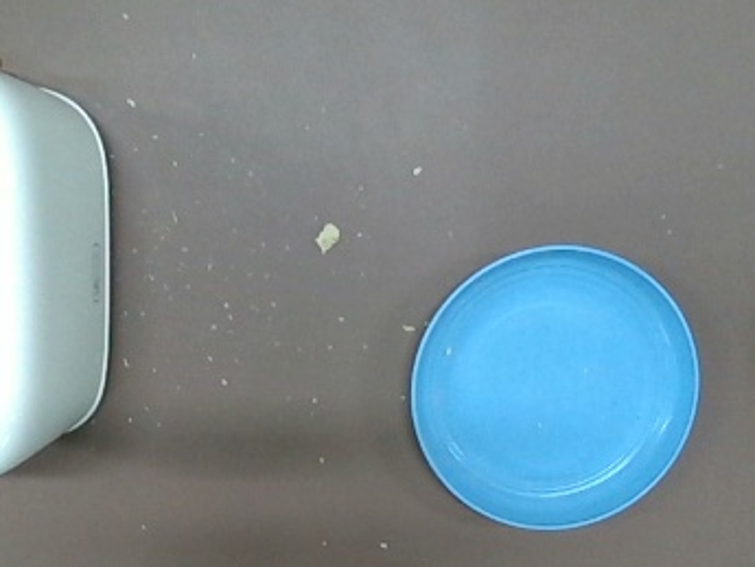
Input: Give me the width of the plate at column 554, row 379, please. I need it in cm.
Output: 19.9 centimeters
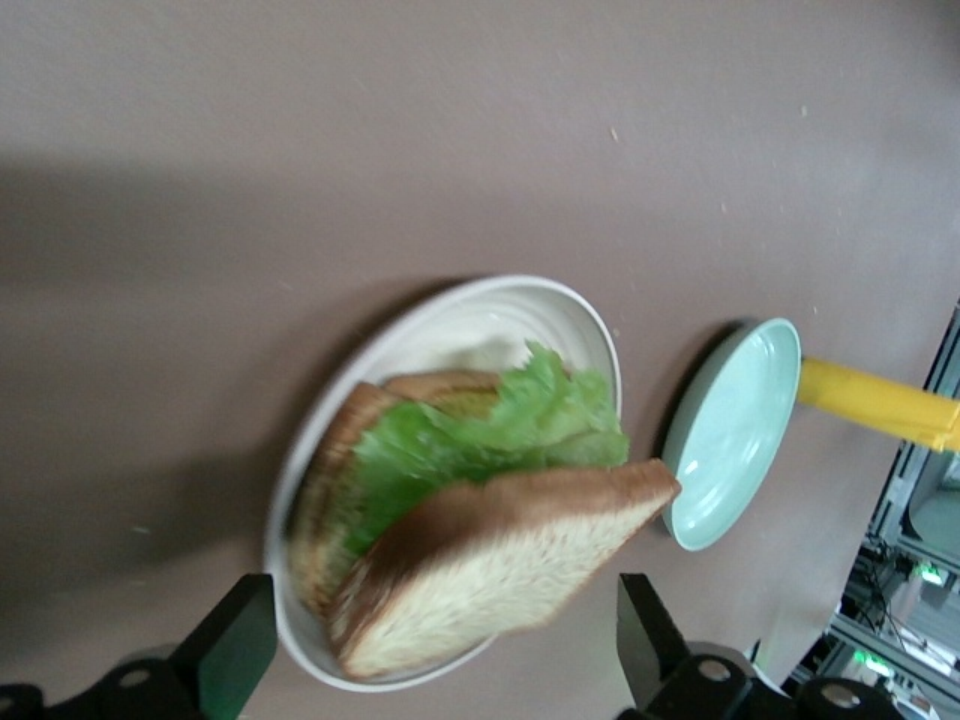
Input: Give me the width of the sandwich, please. I need it in cm.
Output: 10.6 centimeters
